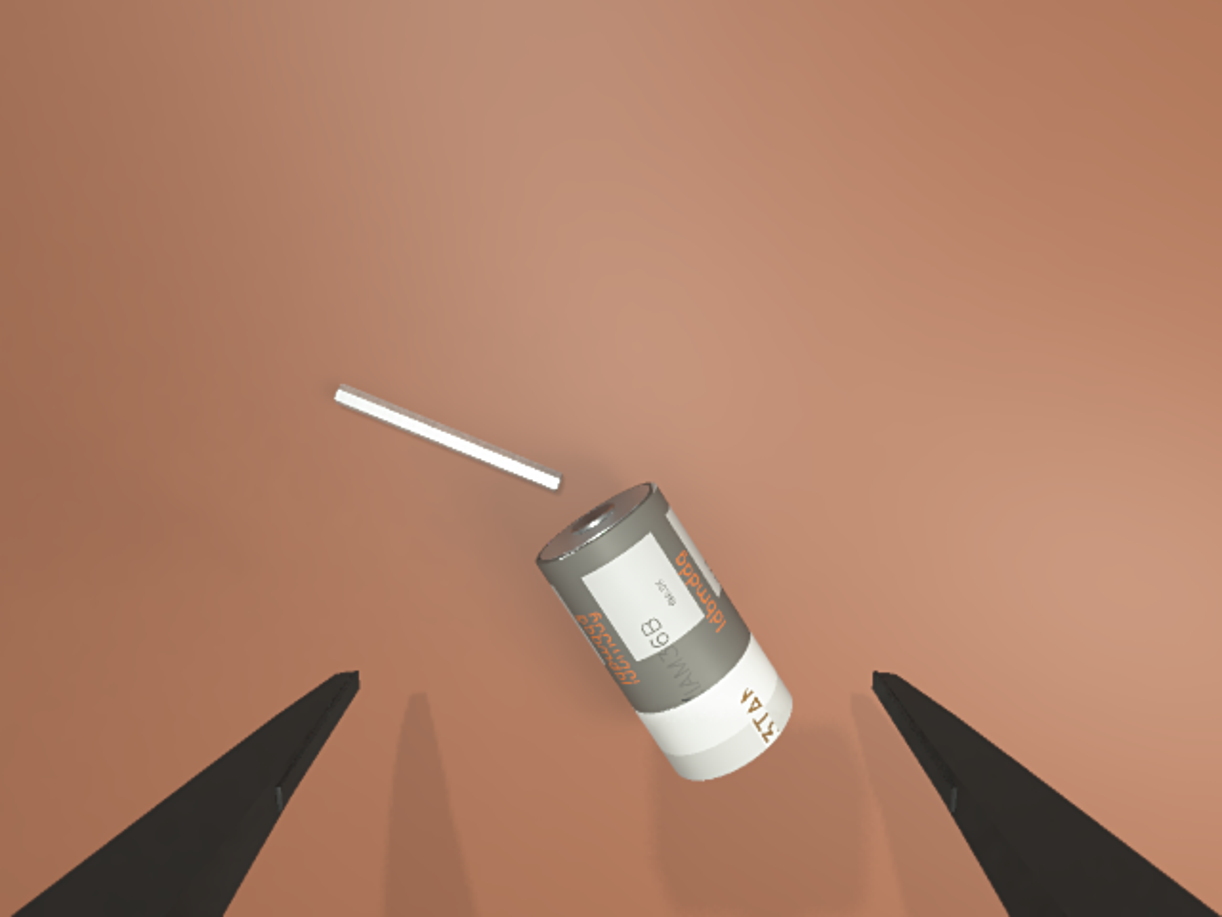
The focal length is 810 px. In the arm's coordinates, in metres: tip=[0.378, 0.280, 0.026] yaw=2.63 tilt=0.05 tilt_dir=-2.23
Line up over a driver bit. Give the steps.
Driver bit: pixel (447, 438)
Where the gripper would land: (615, 659)
Error right in the picture ≈ -0.040 m
Error up in the picture ≈ 0.045 m
Picture right, in the arm's axes = (cos(yaw), sin(yaw)) = (cos(2.63), sin(2.63)) = (-0.872, 0.490)
Picture up, in the arm's axes = (-sin(yaw), cos(yaw)) = (-0.490, -0.872)
Move = error right × picture right + error up × picture up = -0.040 × (-0.872, 0.490) + 0.045 × (-0.490, -0.872) = (0.013, -0.059) m
New position = tip + move = (0.378, 0.280) + (0.013, -0.059) = (0.391, 0.221) m
Length of the move = √(0.013² + (-0.059)²) = 0.060 m
Lined up before the move (within 0.02 m)? 0.060 ≥ 0.02, so no
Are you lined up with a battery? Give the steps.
Battery: pixel (667, 633)
Where the gripper would land: (615, 659)
Error right in the picture ≈ 0.011 m
Error up in the picture ≈ 0.007 m
Picture right, in the arm's axes = (cos(yaw), sin(yaw)) = (cos(2.63), sin(2.63)) = (-0.872, 0.490)
Picture up, in the arm's axes = (-sin(yaw), cos(yaw)) = (-0.490, -0.872)
Move = error right × picture right + error up × picture up = 0.011 × (-0.872, 0.490) + 0.007 × (-0.490, -0.872) = (-0.013, -0.001) m
New position = tip + move = (0.378, 0.280) + (-0.013, -0.001) = (0.365, 0.279) m
Length of the move = √((-0.013)² + (-0.001)²) = 0.013 m
Lined up (within 0.02 m)? 0.013 < 0.02, so yes
